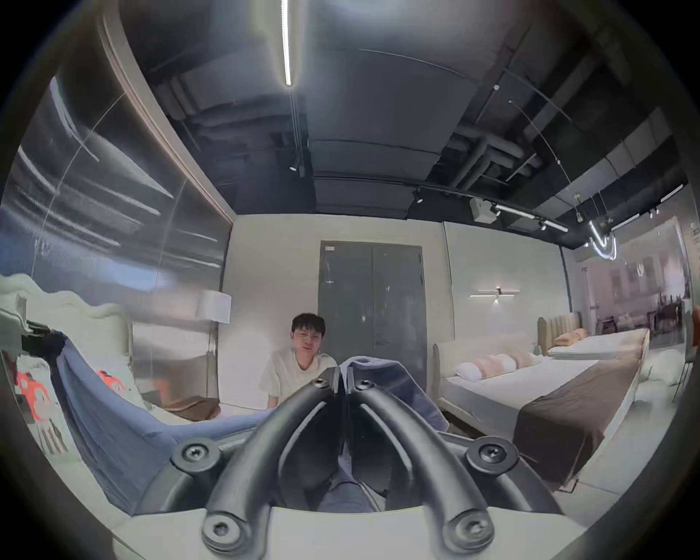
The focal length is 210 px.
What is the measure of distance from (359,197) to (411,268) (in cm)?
119.6

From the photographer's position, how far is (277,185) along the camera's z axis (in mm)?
2924

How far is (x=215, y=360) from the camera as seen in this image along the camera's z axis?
218.0 cm

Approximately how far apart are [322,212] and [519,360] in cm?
343.5

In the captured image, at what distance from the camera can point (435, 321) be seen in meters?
2.65

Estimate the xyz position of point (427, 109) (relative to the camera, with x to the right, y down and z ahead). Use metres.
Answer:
(0.618, -1.368, 1.198)

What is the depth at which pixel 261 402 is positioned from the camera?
84.26 inches

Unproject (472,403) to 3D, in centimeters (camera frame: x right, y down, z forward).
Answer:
(119.4, 119.8, 156.5)

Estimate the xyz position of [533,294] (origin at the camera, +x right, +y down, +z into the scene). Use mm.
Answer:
(3402, 246, 2860)

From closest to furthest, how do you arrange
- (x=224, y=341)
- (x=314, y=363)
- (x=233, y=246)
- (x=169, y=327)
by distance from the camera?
1. (x=314, y=363)
2. (x=169, y=327)
3. (x=224, y=341)
4. (x=233, y=246)

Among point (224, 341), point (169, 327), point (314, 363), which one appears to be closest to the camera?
point (314, 363)

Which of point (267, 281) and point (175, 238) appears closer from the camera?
point (175, 238)

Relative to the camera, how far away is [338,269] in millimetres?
2693

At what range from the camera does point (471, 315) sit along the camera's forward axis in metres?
2.67

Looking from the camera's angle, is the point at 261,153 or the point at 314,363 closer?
the point at 314,363

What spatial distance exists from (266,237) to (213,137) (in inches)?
67.78

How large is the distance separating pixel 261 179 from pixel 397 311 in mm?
2933

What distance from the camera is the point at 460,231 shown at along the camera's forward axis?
2994 millimetres

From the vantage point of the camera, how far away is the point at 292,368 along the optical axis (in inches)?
43.65

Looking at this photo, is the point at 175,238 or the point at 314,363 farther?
the point at 175,238

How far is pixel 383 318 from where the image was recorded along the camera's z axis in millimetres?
2595

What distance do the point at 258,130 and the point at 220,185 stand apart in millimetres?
1336

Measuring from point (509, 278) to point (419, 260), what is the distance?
1751 mm
